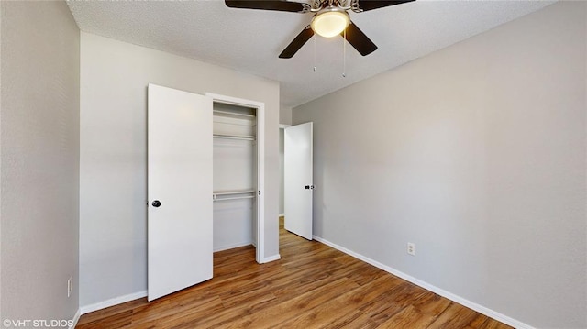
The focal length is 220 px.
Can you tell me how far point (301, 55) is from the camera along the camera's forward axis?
2.39 m

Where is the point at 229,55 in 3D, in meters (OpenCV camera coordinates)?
(-0.69, -1.18, 2.36)

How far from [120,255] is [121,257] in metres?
0.03

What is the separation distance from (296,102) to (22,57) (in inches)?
131

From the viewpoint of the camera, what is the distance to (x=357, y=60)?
2467 millimetres

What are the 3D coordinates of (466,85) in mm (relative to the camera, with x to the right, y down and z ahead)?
(1630, -744, 2049)

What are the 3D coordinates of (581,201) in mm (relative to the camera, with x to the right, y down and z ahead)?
(1983, 252, 1494)

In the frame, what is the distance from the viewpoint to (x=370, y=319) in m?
1.86

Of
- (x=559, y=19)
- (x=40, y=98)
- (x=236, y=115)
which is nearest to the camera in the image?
(x=40, y=98)

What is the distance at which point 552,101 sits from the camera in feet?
5.26

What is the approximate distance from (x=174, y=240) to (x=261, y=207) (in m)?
1.06

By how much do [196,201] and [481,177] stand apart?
2.78 m

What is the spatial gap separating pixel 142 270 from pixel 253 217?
1.65 metres

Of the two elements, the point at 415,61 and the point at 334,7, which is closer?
the point at 334,7

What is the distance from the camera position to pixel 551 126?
161 centimetres

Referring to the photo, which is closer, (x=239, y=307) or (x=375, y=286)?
(x=239, y=307)

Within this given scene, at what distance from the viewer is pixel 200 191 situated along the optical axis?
2.38 metres

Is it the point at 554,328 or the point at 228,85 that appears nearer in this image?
the point at 554,328

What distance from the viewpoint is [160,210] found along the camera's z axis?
7.00ft

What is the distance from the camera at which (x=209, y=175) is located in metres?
2.46

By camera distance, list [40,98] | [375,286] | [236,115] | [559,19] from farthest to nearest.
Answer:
[236,115] > [375,286] > [559,19] > [40,98]

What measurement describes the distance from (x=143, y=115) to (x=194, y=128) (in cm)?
48

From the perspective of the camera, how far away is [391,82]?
2674mm
